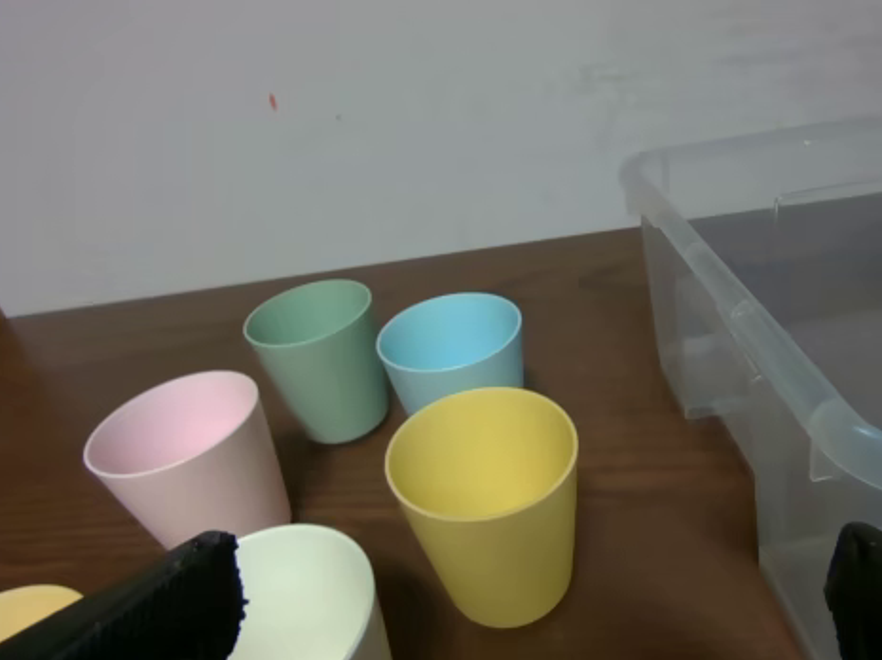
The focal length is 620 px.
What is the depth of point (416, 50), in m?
0.506
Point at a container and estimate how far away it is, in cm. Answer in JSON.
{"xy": [835, 201], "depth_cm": 37.6}
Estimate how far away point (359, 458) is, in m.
0.375
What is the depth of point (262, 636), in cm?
23.2
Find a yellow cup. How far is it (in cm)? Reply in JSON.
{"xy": [482, 454], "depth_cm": 28.5}
